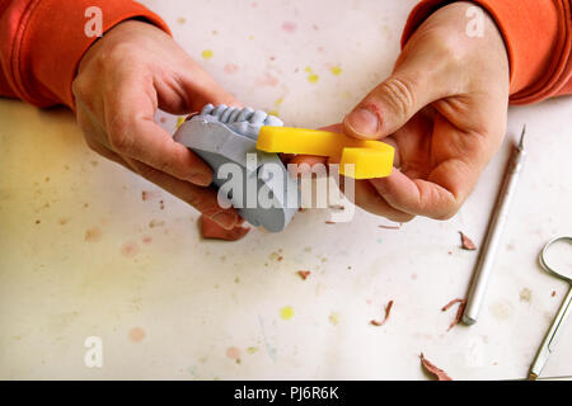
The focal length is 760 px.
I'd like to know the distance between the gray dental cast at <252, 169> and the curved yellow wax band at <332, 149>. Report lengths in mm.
47
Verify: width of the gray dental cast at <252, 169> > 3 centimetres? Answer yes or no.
Yes
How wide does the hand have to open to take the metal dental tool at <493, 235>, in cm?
0.7
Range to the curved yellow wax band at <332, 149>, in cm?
43.6
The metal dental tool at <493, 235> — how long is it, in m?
0.145
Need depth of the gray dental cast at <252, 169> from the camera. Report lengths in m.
0.435
